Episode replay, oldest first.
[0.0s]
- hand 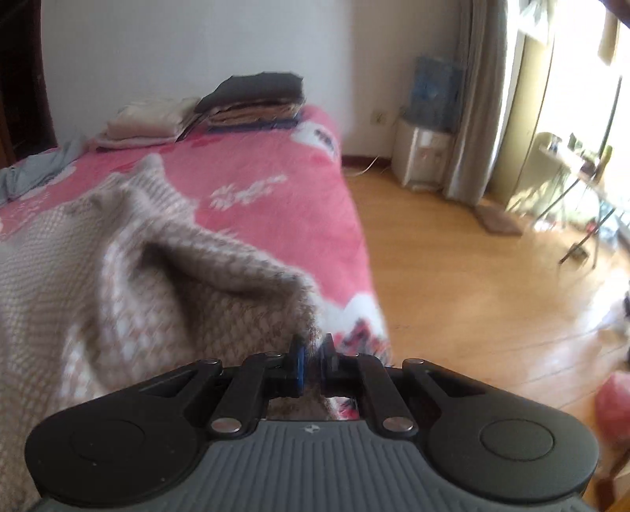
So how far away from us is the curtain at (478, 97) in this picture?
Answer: 106.2 centimetres
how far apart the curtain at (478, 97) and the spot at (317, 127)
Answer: 95.8 centimetres
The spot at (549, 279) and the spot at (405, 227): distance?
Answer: 75.5 centimetres
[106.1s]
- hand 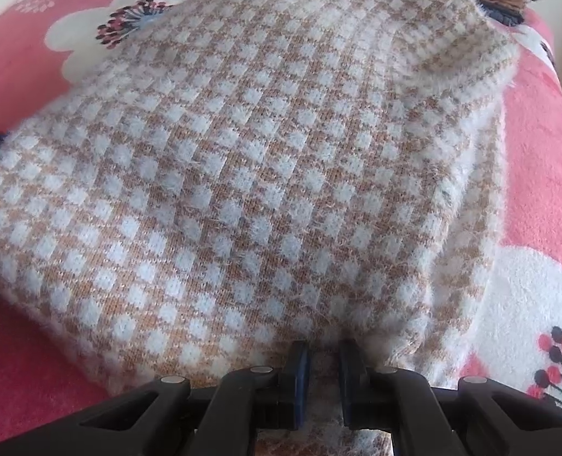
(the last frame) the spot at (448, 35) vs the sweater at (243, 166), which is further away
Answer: The spot at (448, 35)
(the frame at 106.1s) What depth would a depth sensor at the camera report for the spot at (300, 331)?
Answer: 13.1 centimetres
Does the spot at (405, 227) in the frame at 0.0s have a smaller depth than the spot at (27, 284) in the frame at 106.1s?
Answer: Nope
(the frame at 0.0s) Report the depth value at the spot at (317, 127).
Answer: 72.2 centimetres
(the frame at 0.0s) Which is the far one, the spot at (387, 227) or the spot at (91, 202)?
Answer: The spot at (387, 227)
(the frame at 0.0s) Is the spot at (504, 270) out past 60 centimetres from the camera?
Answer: Yep
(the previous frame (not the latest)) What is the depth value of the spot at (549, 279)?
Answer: 104.9 centimetres
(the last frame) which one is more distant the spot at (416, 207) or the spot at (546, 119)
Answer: The spot at (546, 119)
